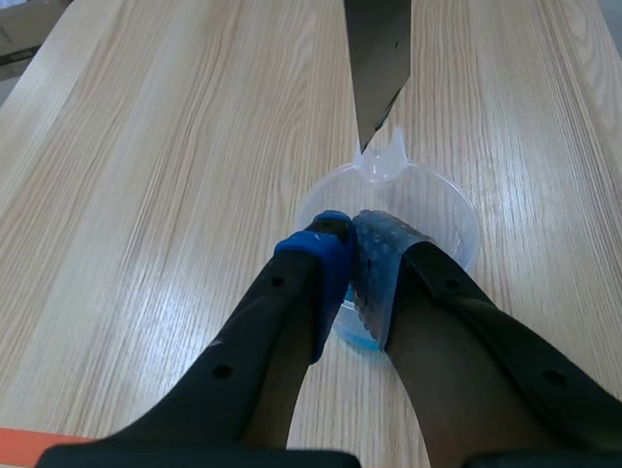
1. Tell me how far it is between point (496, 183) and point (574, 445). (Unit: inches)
Approx. 12.5 inches.
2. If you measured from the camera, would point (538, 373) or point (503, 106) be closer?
Point (538, 373).
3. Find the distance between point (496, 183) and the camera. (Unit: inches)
Approx. 13.6 inches.
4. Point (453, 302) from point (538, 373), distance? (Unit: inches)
Approx. 0.8 inches.
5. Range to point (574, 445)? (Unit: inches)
Approx. 2.0 inches.
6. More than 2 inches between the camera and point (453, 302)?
Yes.
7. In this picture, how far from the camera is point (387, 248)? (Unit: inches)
Approx. 4.2 inches.
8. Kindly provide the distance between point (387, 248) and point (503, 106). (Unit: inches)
Approx. 13.2 inches.
